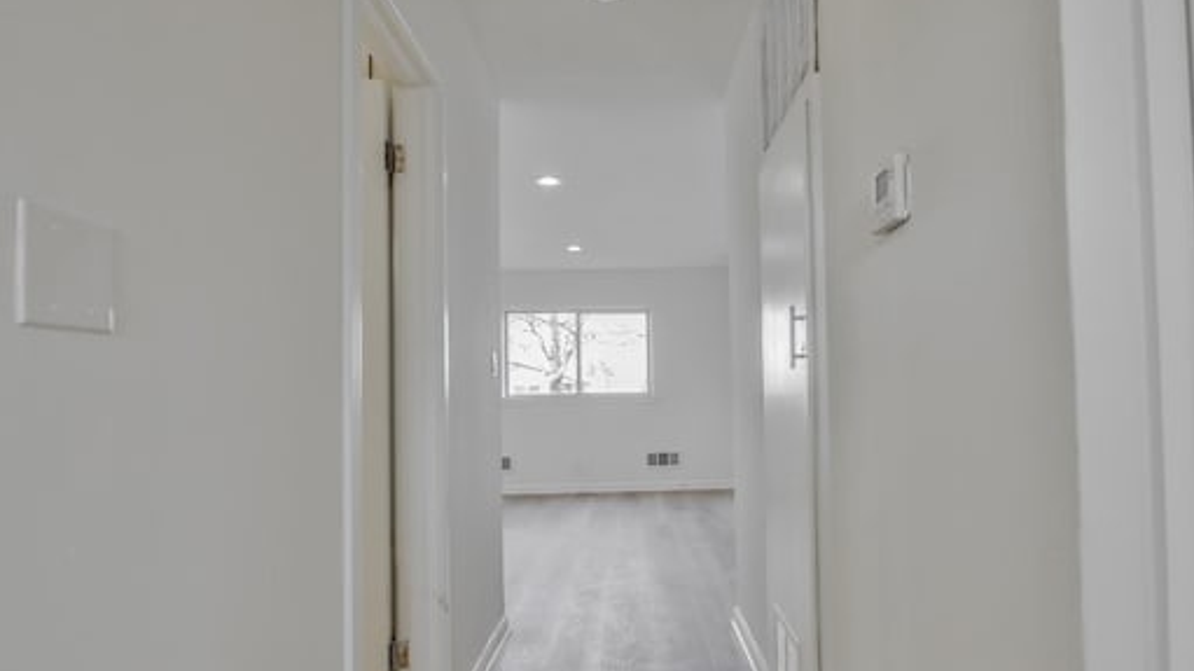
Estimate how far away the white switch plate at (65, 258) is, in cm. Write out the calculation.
Endpoints: (62, 211), (62, 330)
Physical size ~ 11.7 cm
Size in the image = 330 - 211 = 119 px
Focal length ~ 760 px
Depth = focal length * physical size / size in the image = 760 * 11.7 / 119 = 74.7 cm
